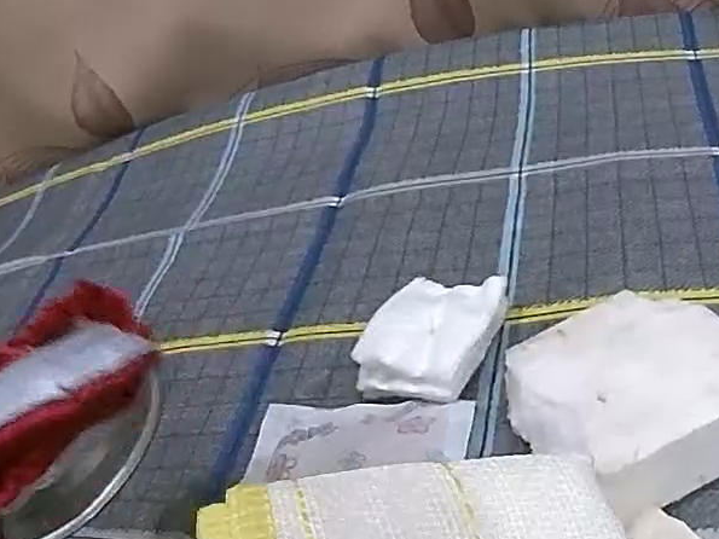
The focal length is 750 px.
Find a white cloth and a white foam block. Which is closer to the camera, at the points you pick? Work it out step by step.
White cloth: at (423, 345), depth ≈ 27.3 cm
White foam block: at (651, 388), depth ≈ 21.7 cm
Compare the depths: 21.7 < 27.3
Closer to the camera: white foam block
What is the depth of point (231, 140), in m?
0.490
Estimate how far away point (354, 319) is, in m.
0.329
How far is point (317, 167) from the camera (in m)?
0.440
